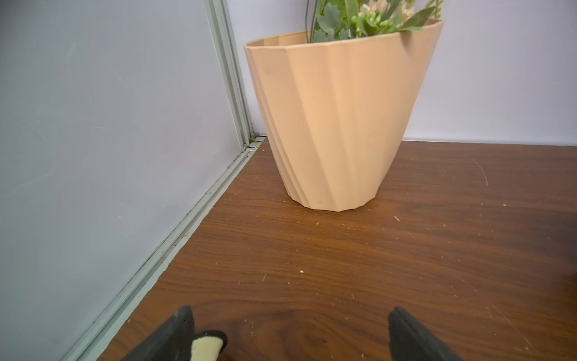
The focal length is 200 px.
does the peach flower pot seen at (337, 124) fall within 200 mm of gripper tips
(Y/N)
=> Y
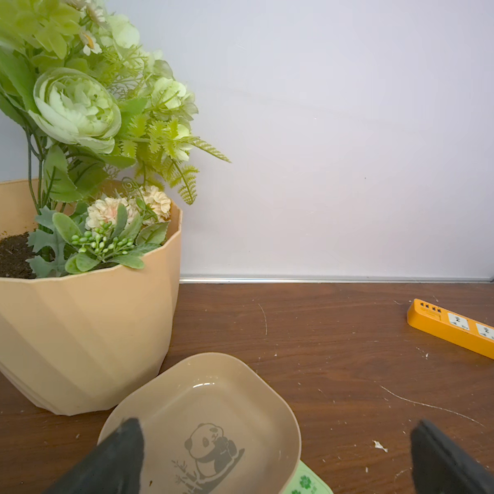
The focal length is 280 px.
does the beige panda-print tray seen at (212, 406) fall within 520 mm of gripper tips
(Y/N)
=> Y
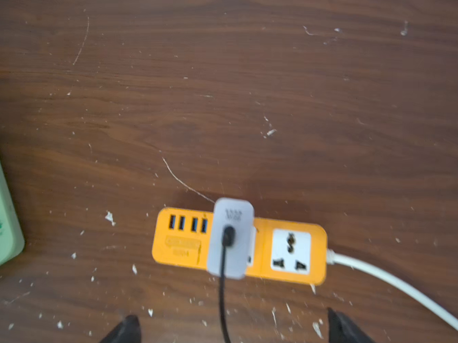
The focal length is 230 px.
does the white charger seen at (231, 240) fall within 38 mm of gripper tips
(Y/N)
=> N
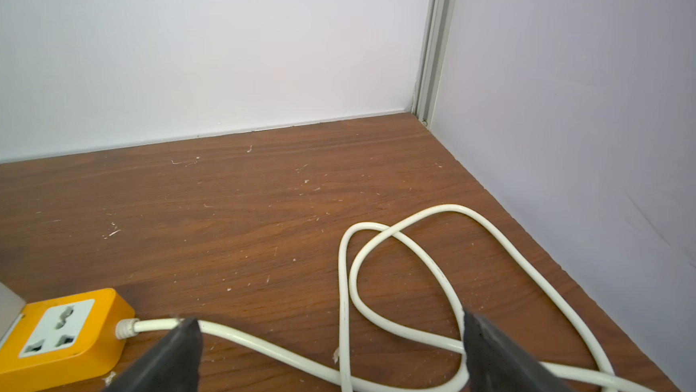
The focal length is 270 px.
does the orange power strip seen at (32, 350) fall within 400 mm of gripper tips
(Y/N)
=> Y
